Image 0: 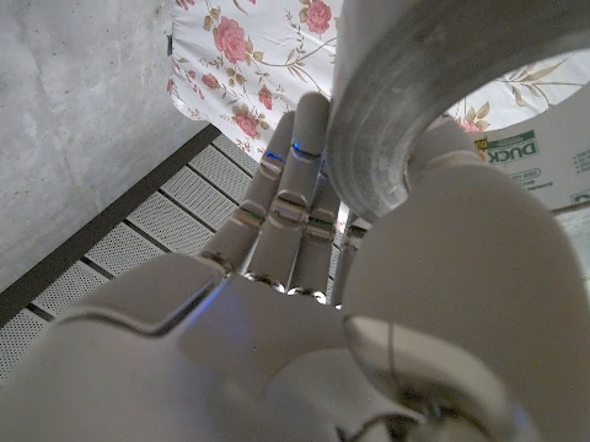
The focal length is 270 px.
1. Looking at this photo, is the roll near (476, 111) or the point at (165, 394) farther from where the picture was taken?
the roll near (476, 111)
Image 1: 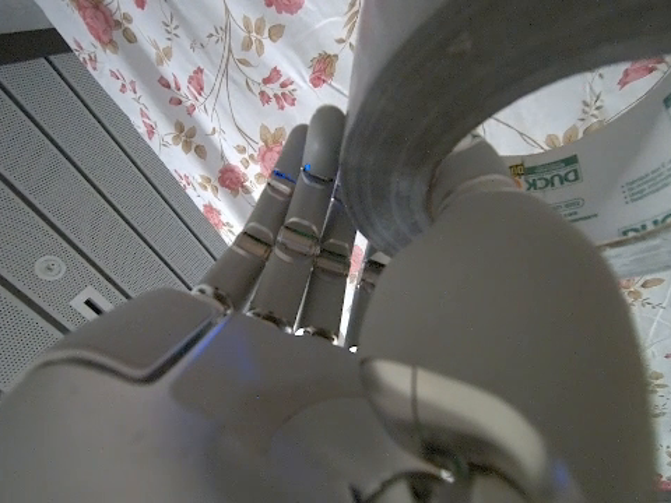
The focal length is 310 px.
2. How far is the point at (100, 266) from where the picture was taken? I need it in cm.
about 106.7 centimetres
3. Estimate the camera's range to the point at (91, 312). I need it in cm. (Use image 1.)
about 100.9 centimetres
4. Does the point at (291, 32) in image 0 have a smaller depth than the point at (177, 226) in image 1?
yes
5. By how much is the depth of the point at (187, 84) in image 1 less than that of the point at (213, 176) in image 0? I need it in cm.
101.6 centimetres
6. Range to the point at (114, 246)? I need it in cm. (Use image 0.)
about 118.7 centimetres
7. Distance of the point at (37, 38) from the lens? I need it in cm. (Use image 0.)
about 60.1 centimetres
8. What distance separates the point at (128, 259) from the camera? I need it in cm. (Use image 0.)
about 118.3 centimetres
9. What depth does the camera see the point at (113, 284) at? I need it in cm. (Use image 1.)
about 108.1 centimetres
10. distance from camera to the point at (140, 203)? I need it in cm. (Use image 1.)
about 124.3 centimetres
